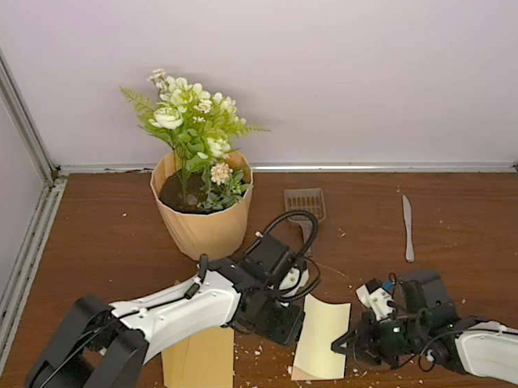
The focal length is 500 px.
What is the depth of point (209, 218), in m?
0.914
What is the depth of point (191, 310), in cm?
58.0
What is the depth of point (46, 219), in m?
1.177
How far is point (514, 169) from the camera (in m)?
1.276
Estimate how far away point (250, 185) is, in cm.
96.4
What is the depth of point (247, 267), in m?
0.741
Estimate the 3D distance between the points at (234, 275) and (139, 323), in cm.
18.1
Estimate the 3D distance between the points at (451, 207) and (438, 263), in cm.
17.6
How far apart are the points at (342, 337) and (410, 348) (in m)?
0.136
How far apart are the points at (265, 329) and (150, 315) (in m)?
0.301
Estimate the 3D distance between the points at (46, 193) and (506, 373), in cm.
108.8
